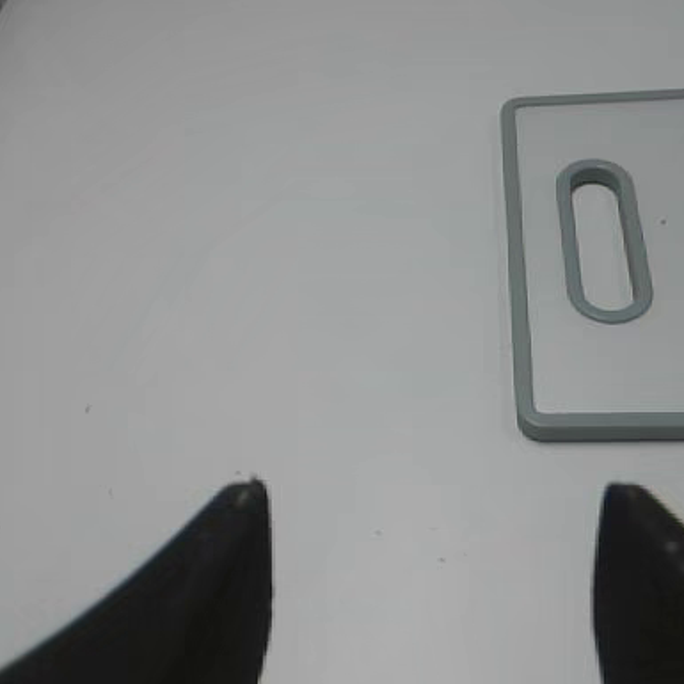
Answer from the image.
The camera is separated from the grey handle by 0.474 m.
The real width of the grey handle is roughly 0.041 m.
